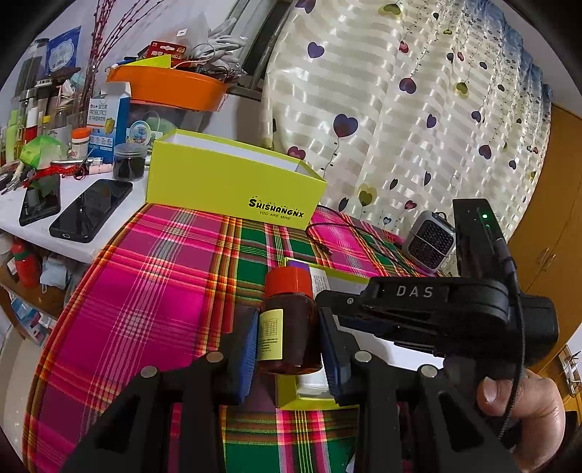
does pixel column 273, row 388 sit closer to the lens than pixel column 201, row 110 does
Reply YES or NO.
YES
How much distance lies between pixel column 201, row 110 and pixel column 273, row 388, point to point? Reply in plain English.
I get 19.6 in.
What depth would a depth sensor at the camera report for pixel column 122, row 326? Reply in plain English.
It's about 5.4 in away.
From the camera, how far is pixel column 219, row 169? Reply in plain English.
About 11.3 in.
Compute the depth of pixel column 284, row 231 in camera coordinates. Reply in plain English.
It's about 14.4 in away.
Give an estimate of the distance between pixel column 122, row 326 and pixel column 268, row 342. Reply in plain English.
They're about 5.2 in apart.
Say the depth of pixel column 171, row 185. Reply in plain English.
It's 11.0 in away.
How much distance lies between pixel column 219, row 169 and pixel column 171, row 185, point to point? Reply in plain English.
Best guess: 2.9 in.
